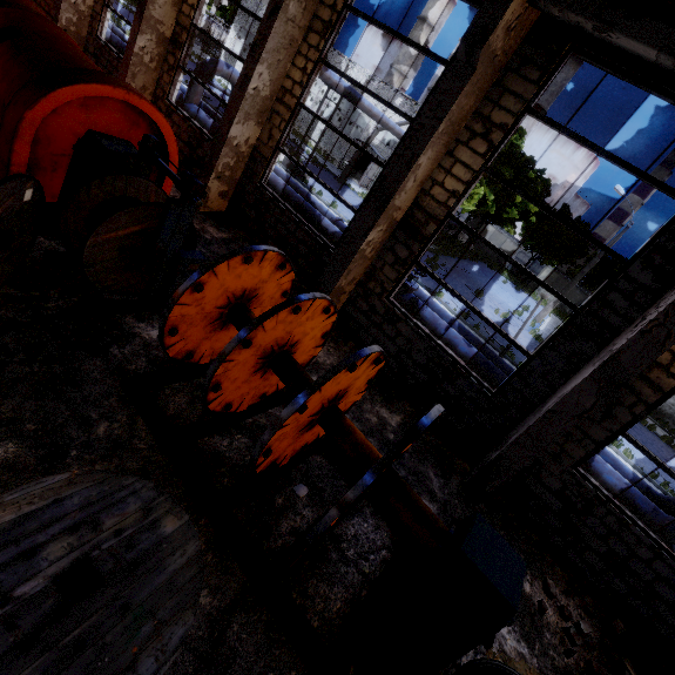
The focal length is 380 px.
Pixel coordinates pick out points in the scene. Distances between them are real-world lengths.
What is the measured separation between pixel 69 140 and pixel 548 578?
1039cm

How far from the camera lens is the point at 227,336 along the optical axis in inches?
209

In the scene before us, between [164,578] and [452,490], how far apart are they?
503 cm

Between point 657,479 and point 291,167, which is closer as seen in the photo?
point 657,479

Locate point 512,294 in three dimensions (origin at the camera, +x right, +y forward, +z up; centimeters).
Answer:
(1569, 3297, 396)

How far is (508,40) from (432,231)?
3.12 meters

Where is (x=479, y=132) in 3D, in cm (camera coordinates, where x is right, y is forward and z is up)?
(250, 637, 362)

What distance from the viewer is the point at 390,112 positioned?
31111mm

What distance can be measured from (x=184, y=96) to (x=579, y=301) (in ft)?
139

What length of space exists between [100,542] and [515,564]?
3.52 m

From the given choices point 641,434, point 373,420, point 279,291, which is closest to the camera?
point 279,291

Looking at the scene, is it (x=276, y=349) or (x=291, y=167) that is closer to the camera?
(x=276, y=349)

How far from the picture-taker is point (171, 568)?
112 inches

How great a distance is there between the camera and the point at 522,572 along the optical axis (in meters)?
3.55

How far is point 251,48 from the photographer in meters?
7.84

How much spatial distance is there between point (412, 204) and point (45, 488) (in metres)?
6.76

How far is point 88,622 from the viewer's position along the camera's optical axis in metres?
2.42

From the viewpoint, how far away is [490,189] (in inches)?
1080

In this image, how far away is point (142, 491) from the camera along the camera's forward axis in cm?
314

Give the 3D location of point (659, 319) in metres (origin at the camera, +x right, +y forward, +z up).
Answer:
(4.26, 4.81, 0.24)

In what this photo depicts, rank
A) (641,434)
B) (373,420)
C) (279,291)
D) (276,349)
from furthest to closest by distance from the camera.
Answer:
(641,434) → (373,420) → (279,291) → (276,349)

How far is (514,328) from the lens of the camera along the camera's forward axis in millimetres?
22026

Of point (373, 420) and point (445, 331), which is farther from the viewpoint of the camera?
point (445, 331)
